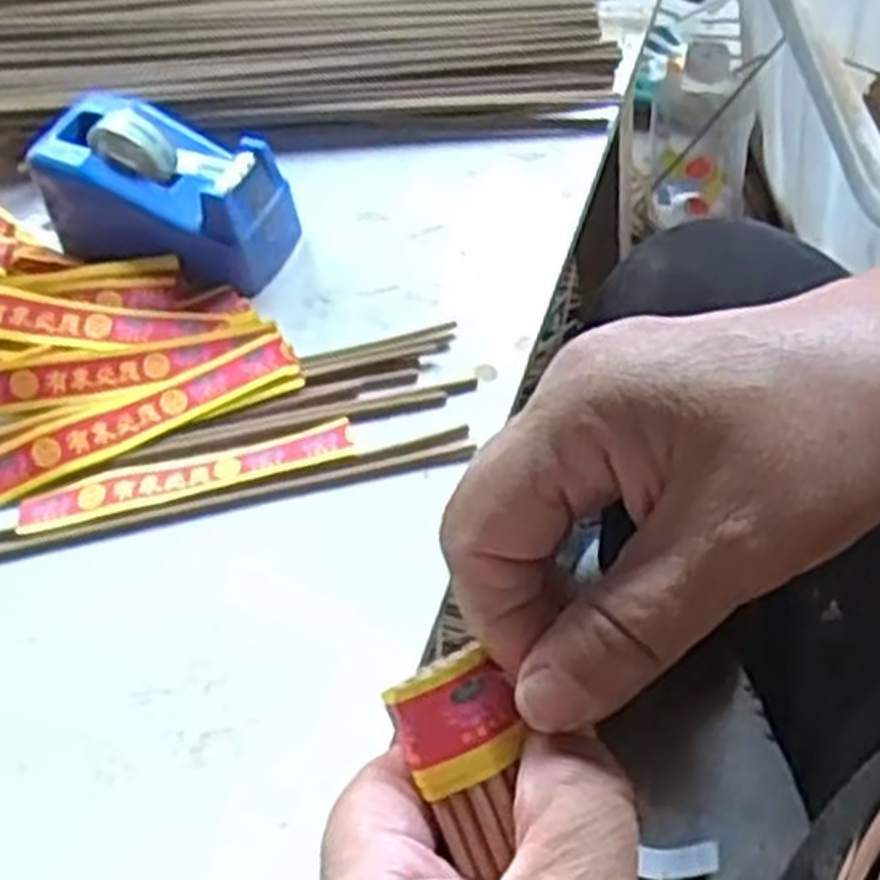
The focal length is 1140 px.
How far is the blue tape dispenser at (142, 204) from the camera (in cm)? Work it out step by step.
Edges: (26, 159), (299, 221)
Actual size ≈ 12.1 cm
Size in the image = √((299 - 26)² + (221 - 159)²) = 280 px
Depth = focal length · actual size / size in the image = 1140 · 12.1 / 280 = 49.3 cm
